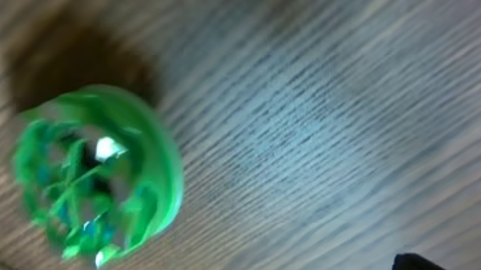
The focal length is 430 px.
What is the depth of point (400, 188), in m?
0.163
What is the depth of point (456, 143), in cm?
15.1
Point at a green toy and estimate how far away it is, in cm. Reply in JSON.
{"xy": [97, 157], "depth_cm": 11.3}
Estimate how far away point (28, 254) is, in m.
0.185
